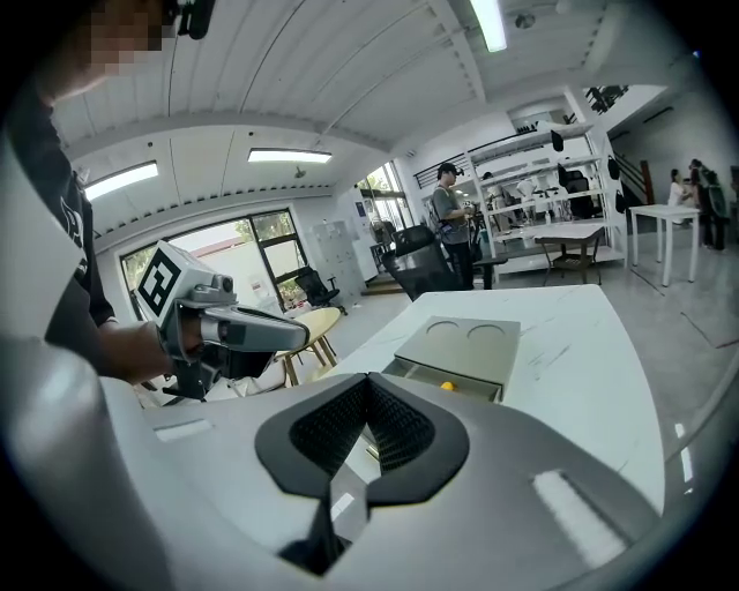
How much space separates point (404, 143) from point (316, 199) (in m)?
2.403

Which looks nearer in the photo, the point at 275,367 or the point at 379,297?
the point at 275,367

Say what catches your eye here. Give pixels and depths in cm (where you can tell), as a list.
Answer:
- box (462, 344): 34.0 cm
- yellow screwdriver (446, 386)

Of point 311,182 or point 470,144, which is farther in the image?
point 470,144

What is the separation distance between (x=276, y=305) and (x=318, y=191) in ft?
9.440

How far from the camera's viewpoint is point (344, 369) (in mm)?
473

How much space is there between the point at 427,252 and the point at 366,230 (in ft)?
12.830

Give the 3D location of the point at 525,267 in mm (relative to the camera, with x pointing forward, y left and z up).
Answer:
(1972, -2181, 322)

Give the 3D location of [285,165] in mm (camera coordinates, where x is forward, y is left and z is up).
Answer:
(2458, 1470, 2150)

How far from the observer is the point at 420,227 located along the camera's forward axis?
4.011 ft

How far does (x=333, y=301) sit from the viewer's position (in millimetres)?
3571

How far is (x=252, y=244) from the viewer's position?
121.38 inches

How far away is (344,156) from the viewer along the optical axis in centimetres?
286.8

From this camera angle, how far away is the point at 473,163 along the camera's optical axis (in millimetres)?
2035

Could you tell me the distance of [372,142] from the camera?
8.238 ft

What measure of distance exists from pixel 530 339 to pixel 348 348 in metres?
2.038

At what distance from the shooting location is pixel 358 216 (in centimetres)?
467.3

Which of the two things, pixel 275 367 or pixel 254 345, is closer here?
pixel 254 345
